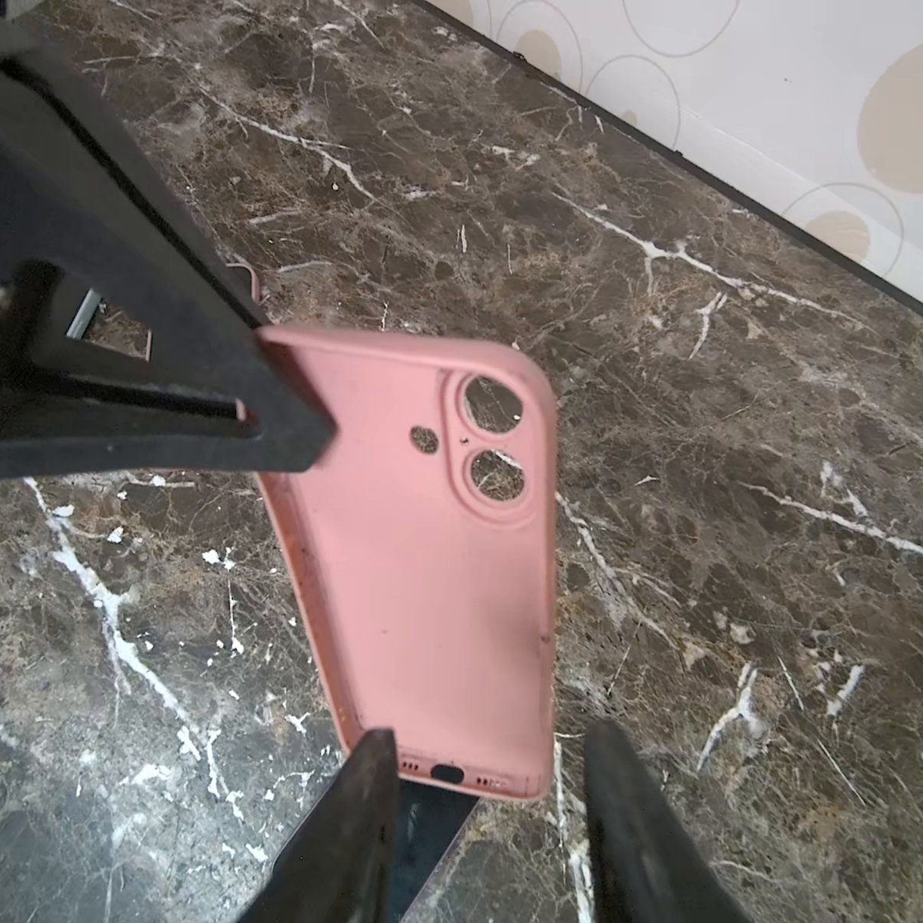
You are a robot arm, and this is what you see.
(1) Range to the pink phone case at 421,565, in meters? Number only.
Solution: 0.140
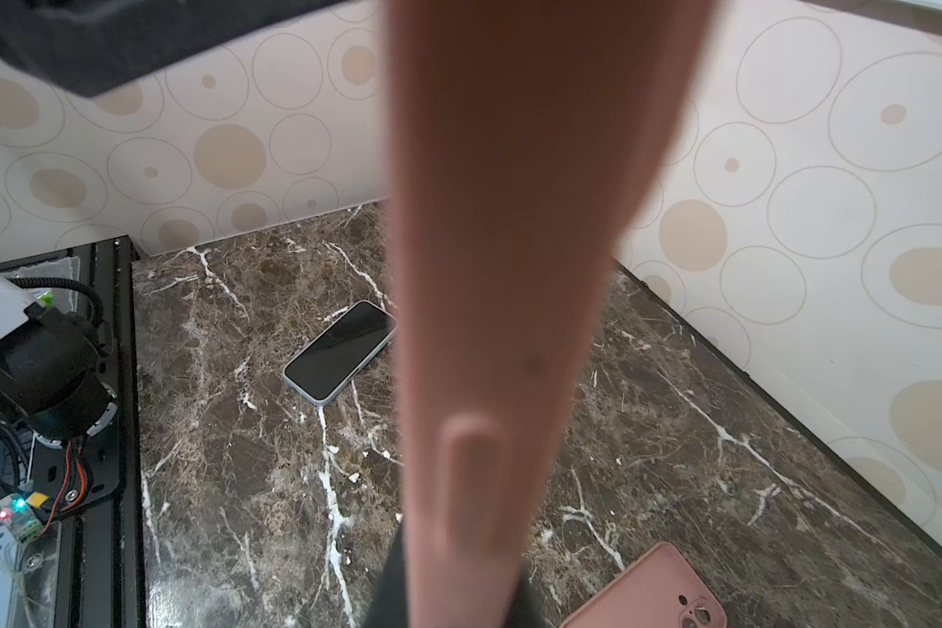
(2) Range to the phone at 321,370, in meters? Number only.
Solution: 0.515
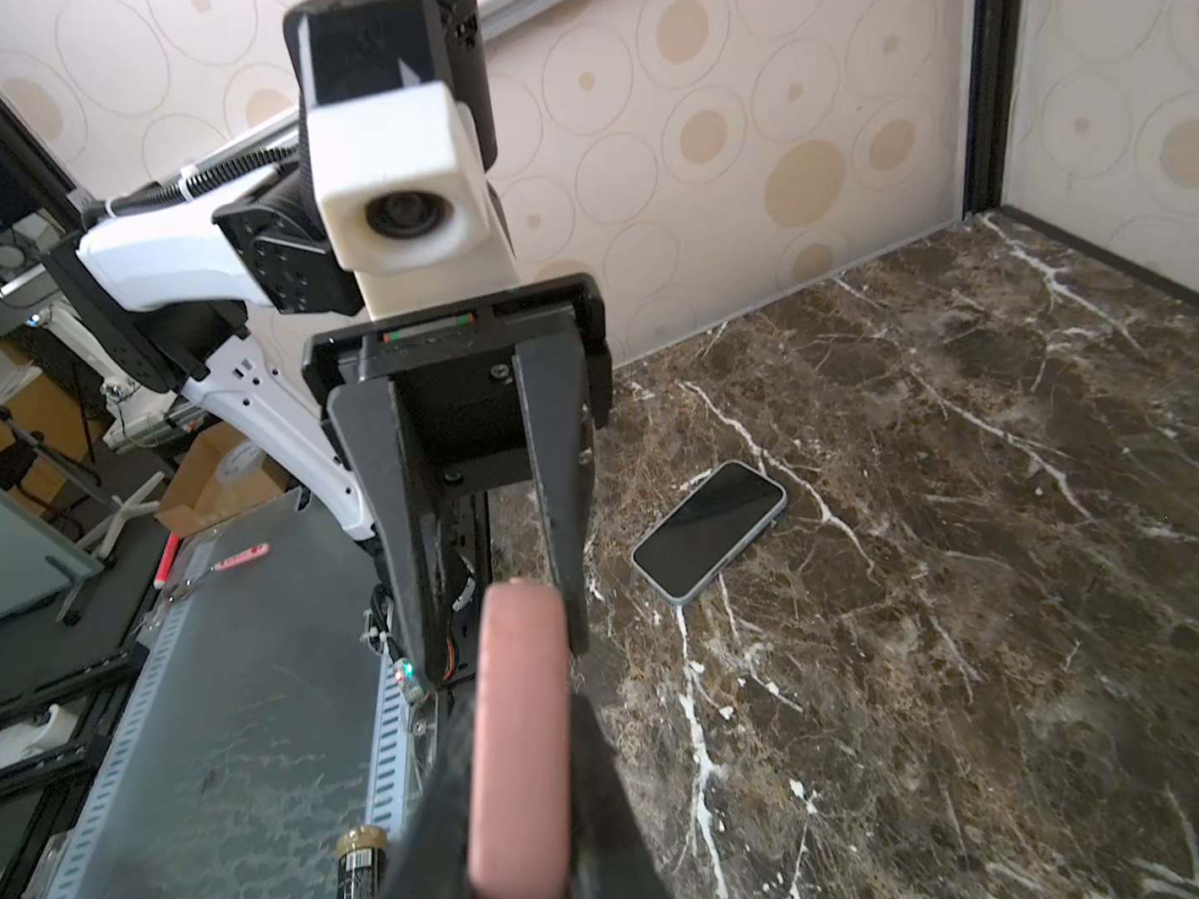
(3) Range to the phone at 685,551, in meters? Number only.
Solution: 0.542
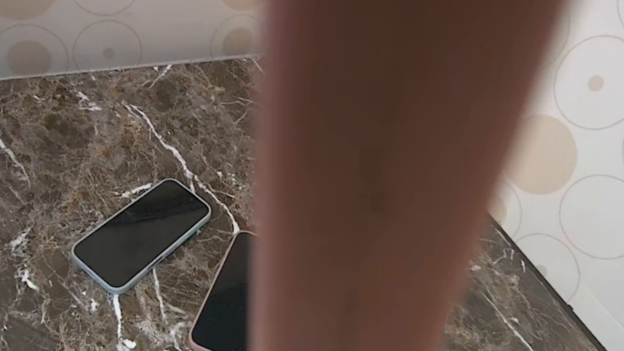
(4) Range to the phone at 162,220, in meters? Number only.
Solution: 0.535
